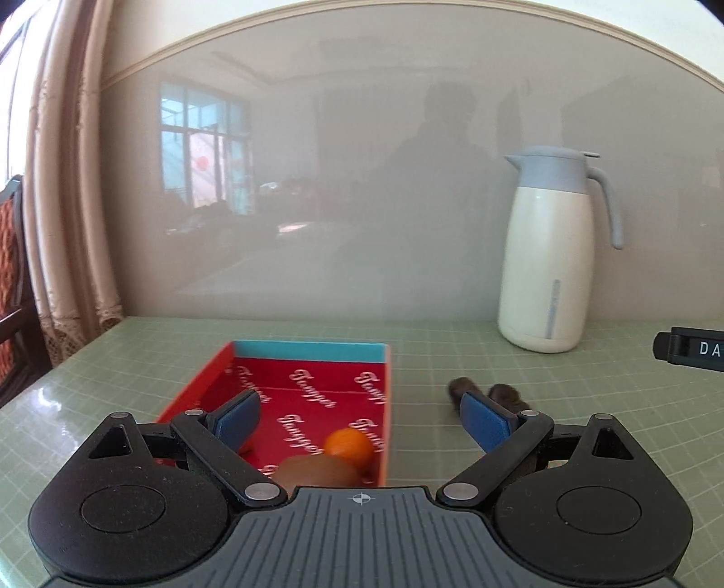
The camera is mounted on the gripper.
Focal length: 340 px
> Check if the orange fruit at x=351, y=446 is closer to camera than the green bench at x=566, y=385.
Yes
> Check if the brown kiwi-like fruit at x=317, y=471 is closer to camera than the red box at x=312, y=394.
Yes
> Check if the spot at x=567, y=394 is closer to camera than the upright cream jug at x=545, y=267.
Yes
